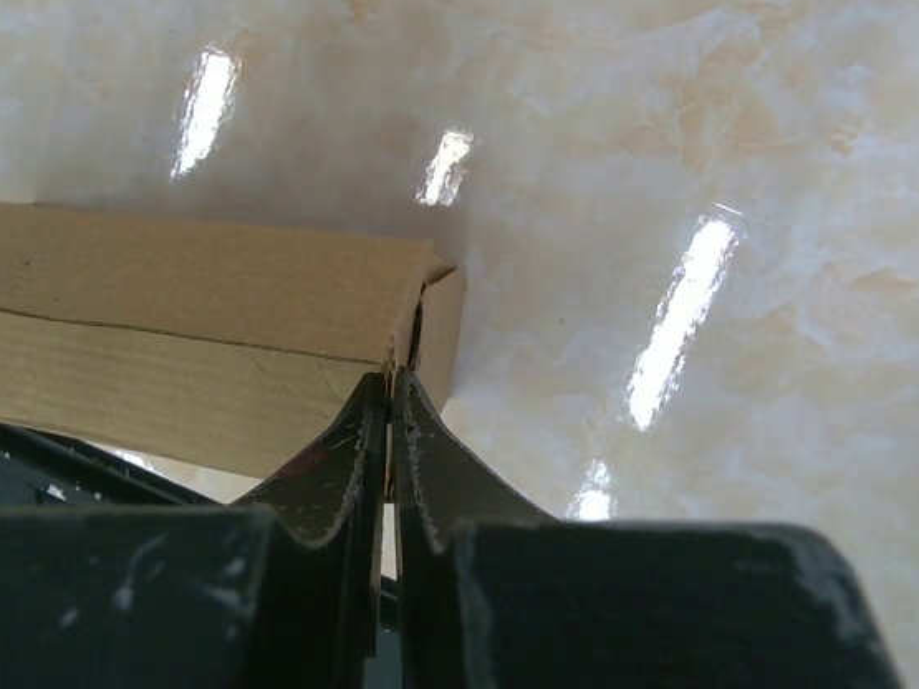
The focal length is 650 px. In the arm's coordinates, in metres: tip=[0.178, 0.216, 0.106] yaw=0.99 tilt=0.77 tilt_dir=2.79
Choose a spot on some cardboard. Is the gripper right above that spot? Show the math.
Cardboard: pixel (211, 345)
Spot straight below the gripper: (421, 350)
Error right in the image: about -0.044 m
Error up in the image: about 0.007 m
Image right, in the arm's axes = (cos(yaw), sin(yaw)) = (cos(0.99), sin(0.99)) = (0.549, 0.836)
Image up, in the arm's axes = (-sin(yaw), cos(yaw)) = (-0.836, 0.549)
Move = error right * image right + error up * image up = -0.044 * (0.549, 0.836) + 0.007 * (-0.836, 0.549) = (-0.030, -0.033) m
Target = tip + move = (0.178, 0.216) + (-0.030, -0.033) = (0.148, 0.183) m
Distance to move = sqrt((-0.030)^2 + (-0.033)^2) = 0.045 m
Lined up (within 0.02 m)? 0.045 >= 0.02, so no
